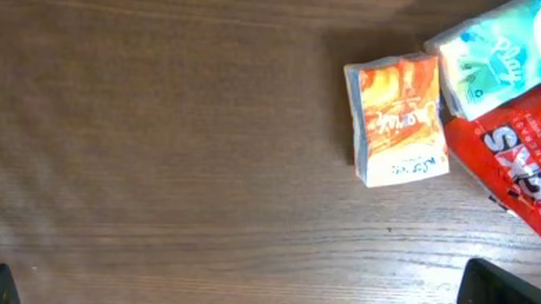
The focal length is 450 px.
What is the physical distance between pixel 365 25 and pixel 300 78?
52 millimetres

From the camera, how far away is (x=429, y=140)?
0.909ft

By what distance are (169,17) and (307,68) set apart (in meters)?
0.09

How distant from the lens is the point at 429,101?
0.27 metres

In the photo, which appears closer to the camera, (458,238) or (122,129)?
(122,129)

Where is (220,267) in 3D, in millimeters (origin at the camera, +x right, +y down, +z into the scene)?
(-35, 81, 318)

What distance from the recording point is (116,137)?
287 mm

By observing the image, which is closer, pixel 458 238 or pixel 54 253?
pixel 54 253

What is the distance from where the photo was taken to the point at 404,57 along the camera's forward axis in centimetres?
27.9

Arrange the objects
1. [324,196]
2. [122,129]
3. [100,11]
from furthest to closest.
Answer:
[324,196] > [122,129] > [100,11]

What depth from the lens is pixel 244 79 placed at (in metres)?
0.28

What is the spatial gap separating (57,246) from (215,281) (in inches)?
4.39

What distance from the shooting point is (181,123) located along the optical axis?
0.29 metres

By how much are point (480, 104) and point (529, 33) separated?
0.05 metres

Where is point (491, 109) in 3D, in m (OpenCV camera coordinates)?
(0.137, -0.026, 0.285)

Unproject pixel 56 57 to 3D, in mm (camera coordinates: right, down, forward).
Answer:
(-134, -59, 269)

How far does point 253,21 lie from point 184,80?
57mm

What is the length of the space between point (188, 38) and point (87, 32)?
0.06 meters

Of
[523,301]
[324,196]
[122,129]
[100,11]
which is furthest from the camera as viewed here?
[324,196]

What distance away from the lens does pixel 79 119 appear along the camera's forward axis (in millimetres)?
281

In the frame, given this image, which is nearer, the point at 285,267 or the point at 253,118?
the point at 253,118

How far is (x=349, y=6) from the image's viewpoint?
280 mm

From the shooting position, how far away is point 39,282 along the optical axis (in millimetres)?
308
